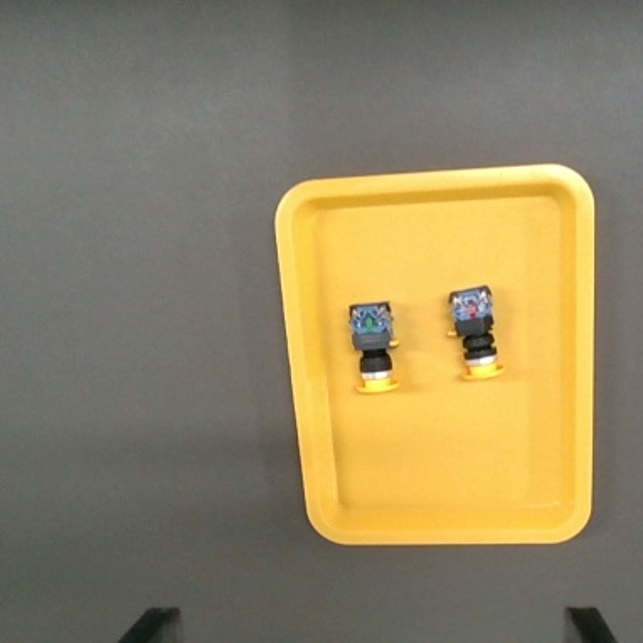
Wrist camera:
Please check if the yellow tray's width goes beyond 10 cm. yes
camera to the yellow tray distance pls 62.7 cm
